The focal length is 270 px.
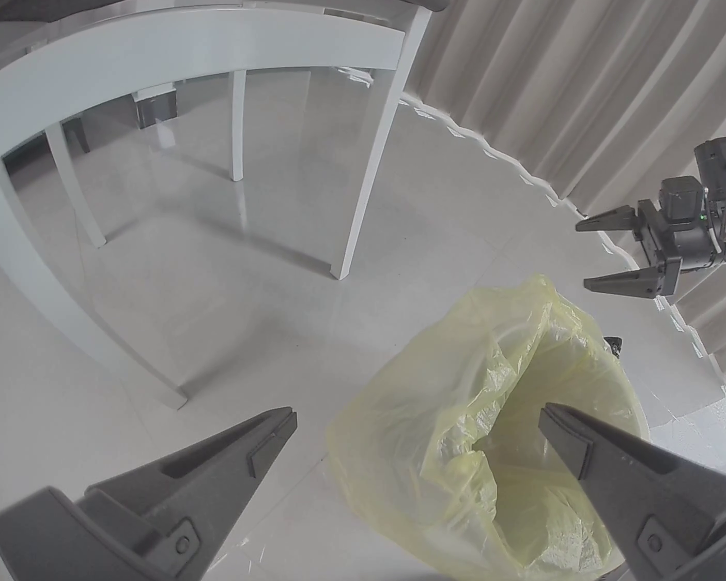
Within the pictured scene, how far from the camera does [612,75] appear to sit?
571mm

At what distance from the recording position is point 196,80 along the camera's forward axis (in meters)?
0.94

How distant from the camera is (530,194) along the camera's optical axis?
0.96 m

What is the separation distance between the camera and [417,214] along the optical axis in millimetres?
679

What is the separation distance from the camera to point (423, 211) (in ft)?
2.28

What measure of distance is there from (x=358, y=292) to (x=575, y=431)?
445 mm

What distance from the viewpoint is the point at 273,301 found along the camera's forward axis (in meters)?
0.45

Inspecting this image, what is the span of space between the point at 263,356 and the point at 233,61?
36.7 centimetres

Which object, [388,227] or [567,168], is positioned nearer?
[388,227]

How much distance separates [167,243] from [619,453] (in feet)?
2.07

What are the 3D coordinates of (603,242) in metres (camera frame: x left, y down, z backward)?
(-1.121, -0.221, -0.931)

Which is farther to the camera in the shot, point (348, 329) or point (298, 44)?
point (348, 329)

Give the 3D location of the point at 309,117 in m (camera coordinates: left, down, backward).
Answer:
(0.221, -0.641, -0.894)

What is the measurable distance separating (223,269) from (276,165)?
359 mm

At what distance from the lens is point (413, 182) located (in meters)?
0.77

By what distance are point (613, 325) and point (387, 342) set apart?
0.75m

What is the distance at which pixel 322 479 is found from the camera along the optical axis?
31.5cm

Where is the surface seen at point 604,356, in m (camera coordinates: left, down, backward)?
(-0.246, 0.073, -0.204)

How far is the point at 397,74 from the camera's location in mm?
226

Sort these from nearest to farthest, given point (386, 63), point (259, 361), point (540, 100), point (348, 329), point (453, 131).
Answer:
point (386, 63)
point (259, 361)
point (348, 329)
point (540, 100)
point (453, 131)

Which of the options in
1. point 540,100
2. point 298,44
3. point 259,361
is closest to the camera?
point 298,44

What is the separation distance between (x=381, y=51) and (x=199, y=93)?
44.85 inches
